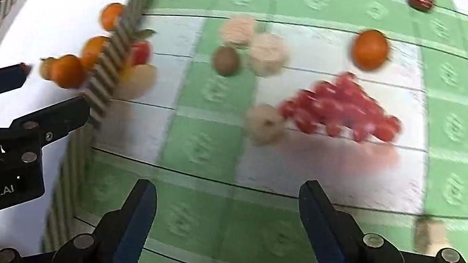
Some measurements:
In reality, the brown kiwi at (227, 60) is 2.2 centimeters wide.
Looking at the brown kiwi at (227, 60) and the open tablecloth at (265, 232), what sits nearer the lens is the open tablecloth.
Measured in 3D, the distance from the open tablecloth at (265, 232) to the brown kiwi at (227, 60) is 12.4 centimeters.
